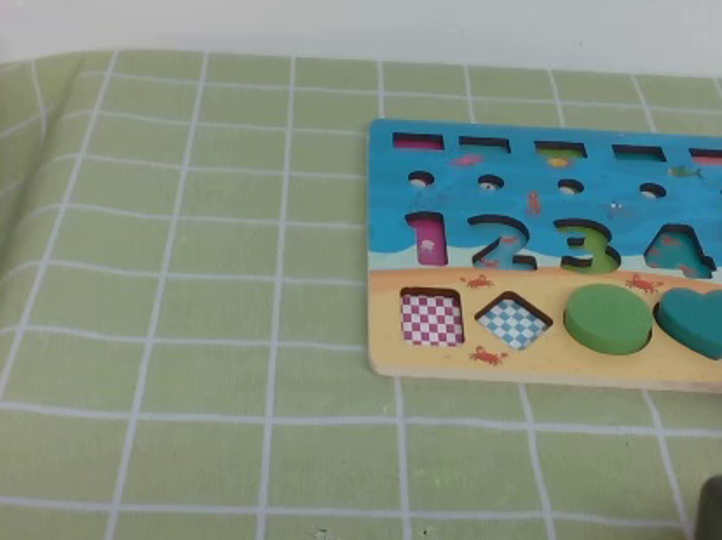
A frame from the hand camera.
Of the pair the spot at pixel 393,239 and the spot at pixel 67,507, the one farther out is the spot at pixel 393,239.
Looking at the spot at pixel 272,202 and the spot at pixel 156,335, what sits nearer the lens is the spot at pixel 156,335.
The distance between the lens and the spot at pixel 656,429 is 39 cm.
The spot at pixel 323,138 lies at roughly 54 cm from the camera.
The distance between the lens and the spot at pixel 264,178 is 51 cm.
